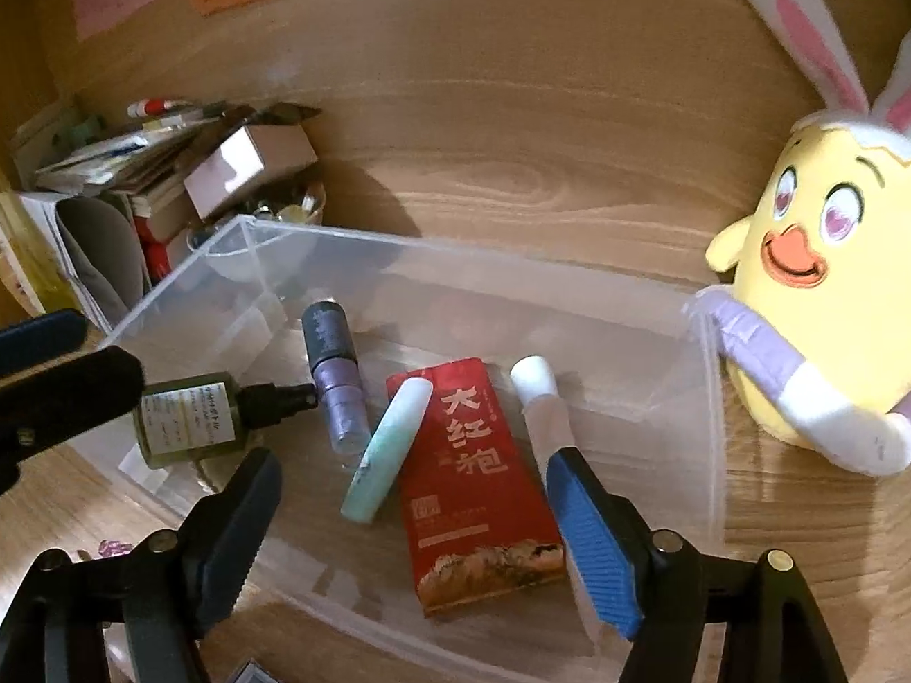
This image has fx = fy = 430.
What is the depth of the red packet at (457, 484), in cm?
18.0
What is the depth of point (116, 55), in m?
0.265
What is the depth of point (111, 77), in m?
0.284
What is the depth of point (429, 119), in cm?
25.9
